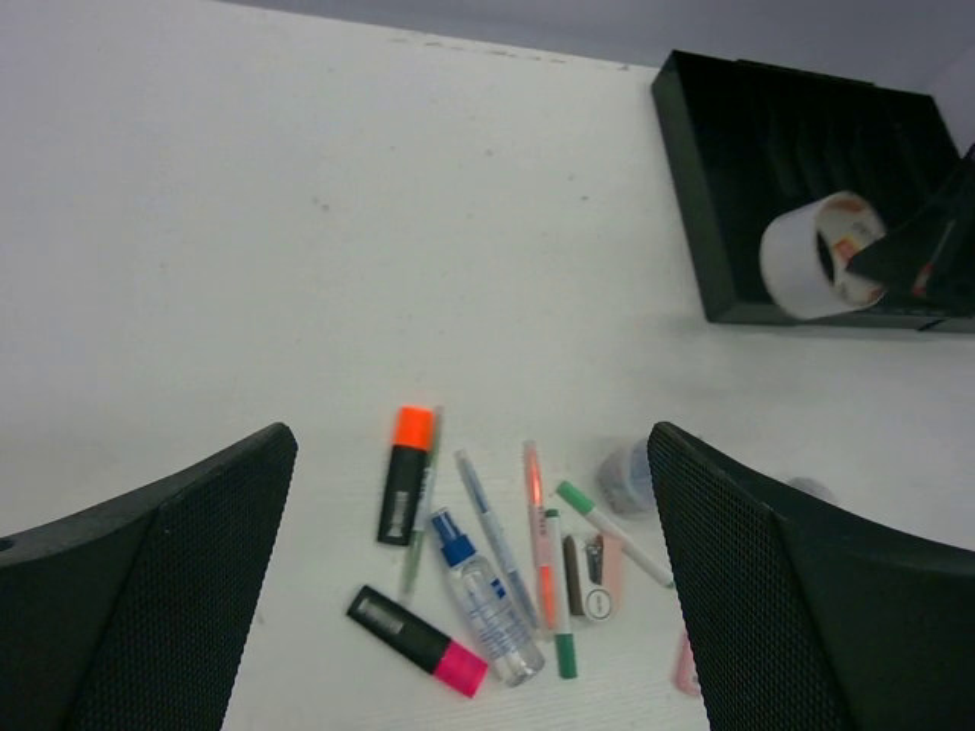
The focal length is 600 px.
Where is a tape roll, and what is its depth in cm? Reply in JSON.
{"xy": [803, 288], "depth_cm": 41.2}
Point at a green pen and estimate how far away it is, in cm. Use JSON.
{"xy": [415, 552], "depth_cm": 43.3}
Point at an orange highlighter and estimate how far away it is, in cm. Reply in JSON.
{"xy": [533, 475], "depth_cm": 47.7}
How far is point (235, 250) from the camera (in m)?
0.491
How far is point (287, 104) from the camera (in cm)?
56.0
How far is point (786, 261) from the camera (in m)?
0.414
